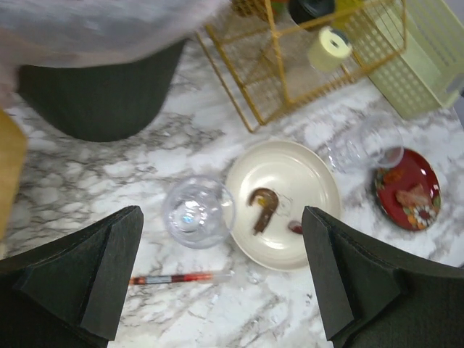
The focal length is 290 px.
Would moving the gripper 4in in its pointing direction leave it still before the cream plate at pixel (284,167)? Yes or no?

yes

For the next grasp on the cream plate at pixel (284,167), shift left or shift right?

Right, as far as I can tell.

